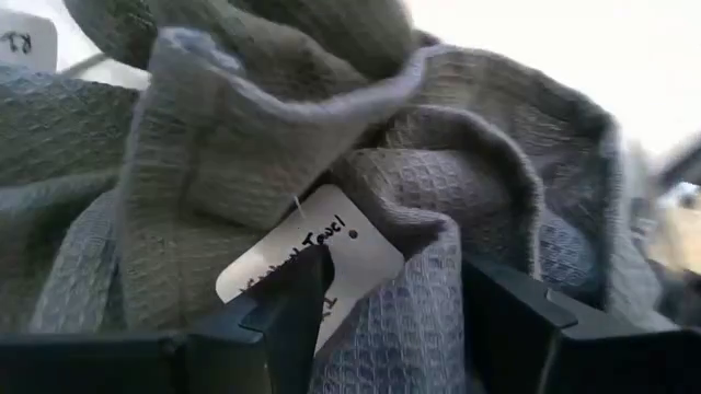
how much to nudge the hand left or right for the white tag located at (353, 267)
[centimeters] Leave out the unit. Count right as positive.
-1.2
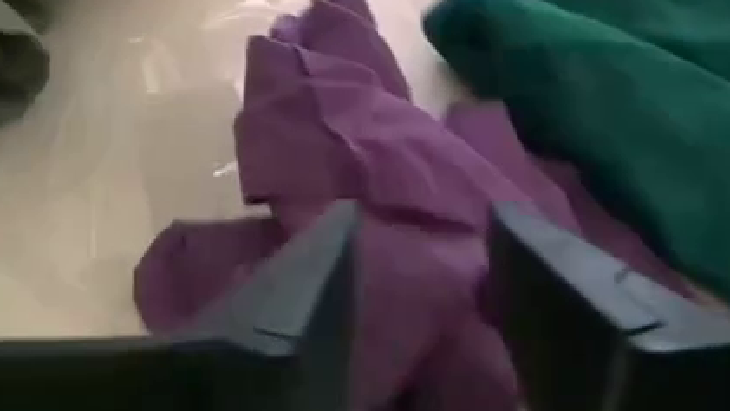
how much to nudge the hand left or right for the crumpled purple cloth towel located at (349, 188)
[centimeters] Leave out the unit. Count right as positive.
-1.8
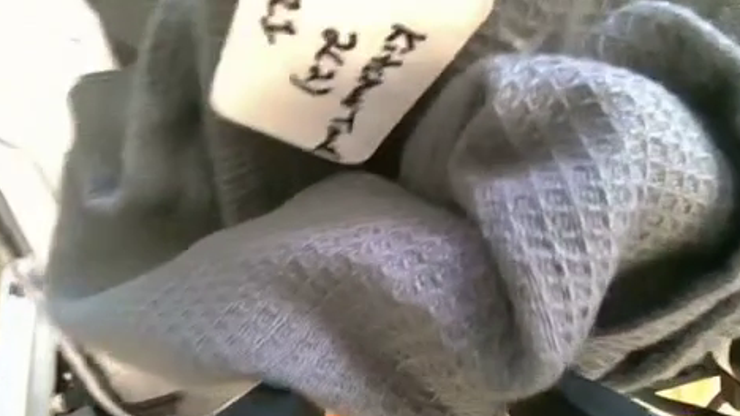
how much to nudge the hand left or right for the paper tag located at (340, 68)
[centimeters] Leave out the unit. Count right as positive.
-1.6
